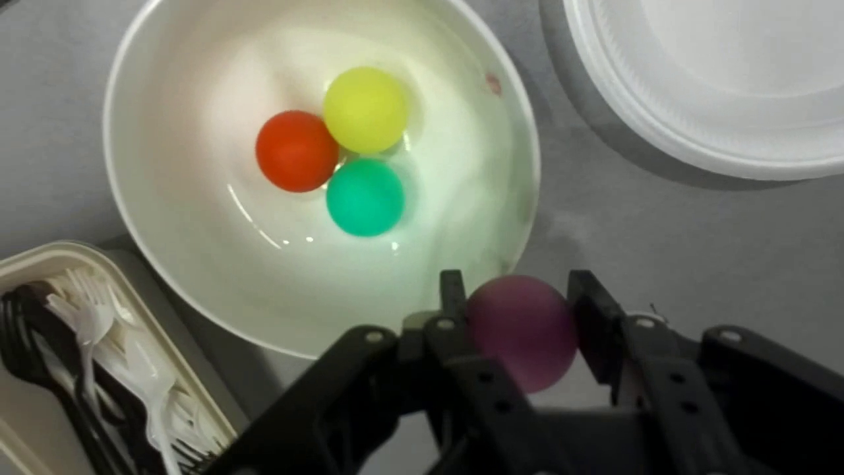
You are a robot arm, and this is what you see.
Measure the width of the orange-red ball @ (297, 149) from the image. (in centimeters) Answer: about 3.8 centimetres
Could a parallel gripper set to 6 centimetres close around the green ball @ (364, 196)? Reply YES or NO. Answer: YES
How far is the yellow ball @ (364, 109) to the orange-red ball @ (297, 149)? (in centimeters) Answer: about 3.8 centimetres
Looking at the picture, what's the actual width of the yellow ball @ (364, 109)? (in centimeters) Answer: about 3.9 centimetres
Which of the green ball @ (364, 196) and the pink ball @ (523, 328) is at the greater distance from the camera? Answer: the green ball
